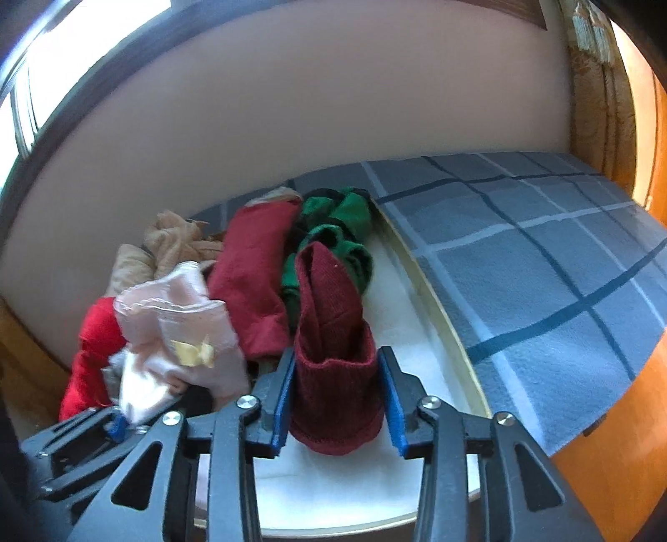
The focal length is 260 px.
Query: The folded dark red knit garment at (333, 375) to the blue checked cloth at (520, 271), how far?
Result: 16.0cm.
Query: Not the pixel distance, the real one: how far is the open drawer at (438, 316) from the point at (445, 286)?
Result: 5.0cm.
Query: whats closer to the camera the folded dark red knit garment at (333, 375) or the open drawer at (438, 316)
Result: The folded dark red knit garment.
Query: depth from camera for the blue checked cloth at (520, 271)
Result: 15.3cm.
